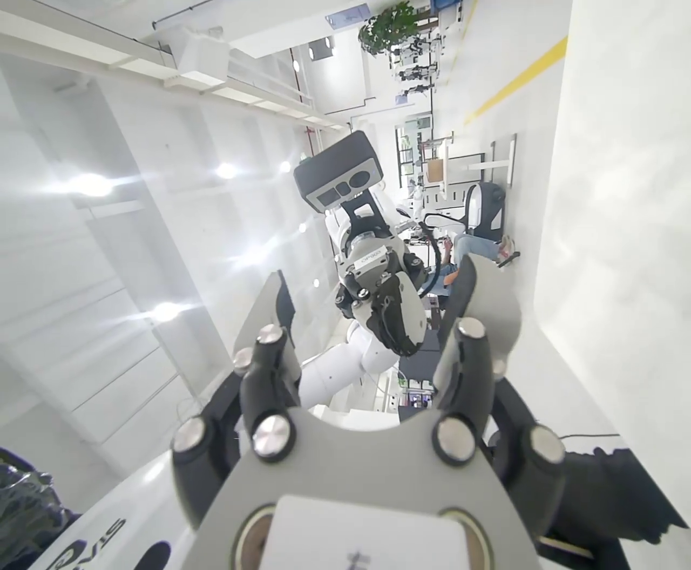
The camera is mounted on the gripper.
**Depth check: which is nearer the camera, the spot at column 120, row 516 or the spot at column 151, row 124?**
spot at column 120, row 516

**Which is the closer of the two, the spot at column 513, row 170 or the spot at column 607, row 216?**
spot at column 607, row 216

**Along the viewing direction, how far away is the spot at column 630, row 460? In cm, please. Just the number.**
49.5

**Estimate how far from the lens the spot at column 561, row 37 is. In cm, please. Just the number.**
151.6

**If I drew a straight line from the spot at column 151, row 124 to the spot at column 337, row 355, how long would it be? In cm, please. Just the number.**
534.0

